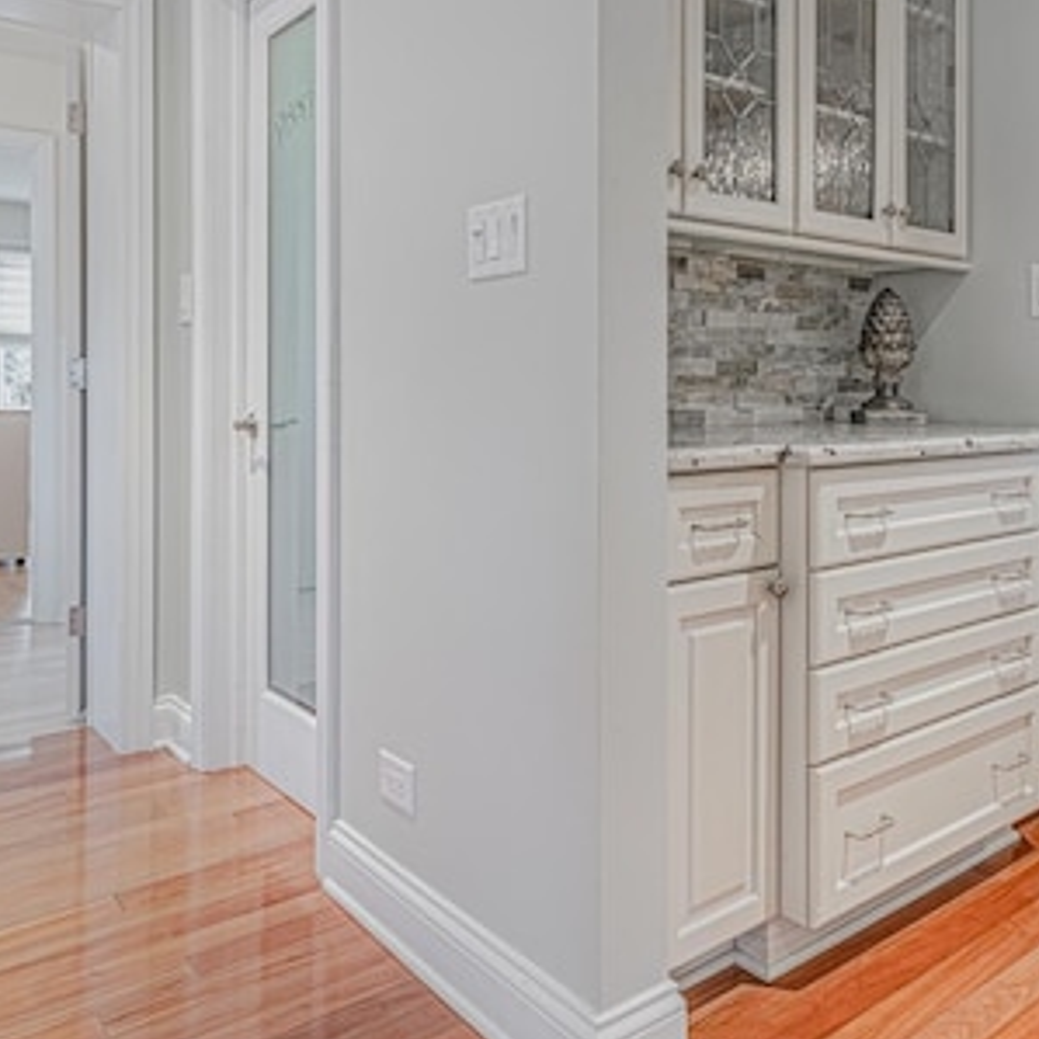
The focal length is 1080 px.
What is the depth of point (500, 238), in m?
1.650
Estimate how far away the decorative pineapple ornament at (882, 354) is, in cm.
271.5
